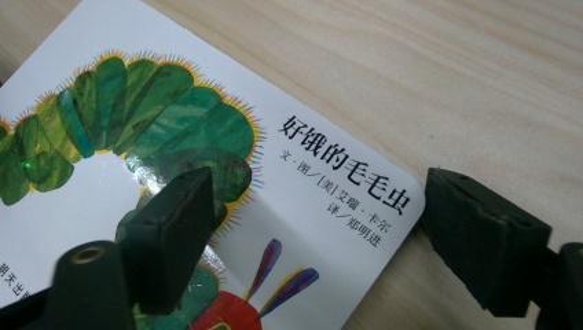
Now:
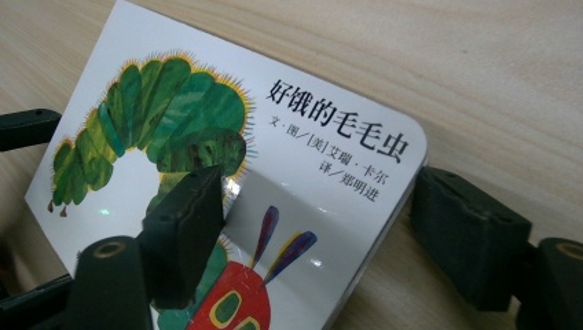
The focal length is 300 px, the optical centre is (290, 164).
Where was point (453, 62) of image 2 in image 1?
[419, 144]
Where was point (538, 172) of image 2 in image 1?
hidden
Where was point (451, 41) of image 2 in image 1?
[421, 124]
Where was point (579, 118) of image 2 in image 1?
hidden
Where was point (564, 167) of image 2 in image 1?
hidden
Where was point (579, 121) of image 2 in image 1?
hidden
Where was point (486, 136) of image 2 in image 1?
hidden
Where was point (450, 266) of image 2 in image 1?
on the gripper
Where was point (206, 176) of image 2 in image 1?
on the gripper
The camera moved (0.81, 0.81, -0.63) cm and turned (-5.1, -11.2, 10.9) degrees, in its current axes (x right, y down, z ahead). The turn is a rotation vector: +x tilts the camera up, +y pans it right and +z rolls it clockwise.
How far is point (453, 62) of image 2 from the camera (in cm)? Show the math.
In image 1: (419, 144)
Lens distortion: small
Corrected for the turn = (419, 144) rotated by (5.1, 11.2, -10.9) degrees = (488, 80)
Disparity in x = 488 − 453 = 35 px
Pixels from centre = 488 − 290 = 198 px
Depth = (focal length × move right − pixels from centre × move ahead) ÷ disparity = (300 × 0.81 − 198 × (-0.63)) ÷ 35 = (243 − (-124.74)) ÷ 35 = 367.74 ÷ 35 = 10.5 cm
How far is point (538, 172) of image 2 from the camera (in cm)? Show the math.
In image 1: hidden, so can't triangulate
Estimated depth ≈ 9.1 cm
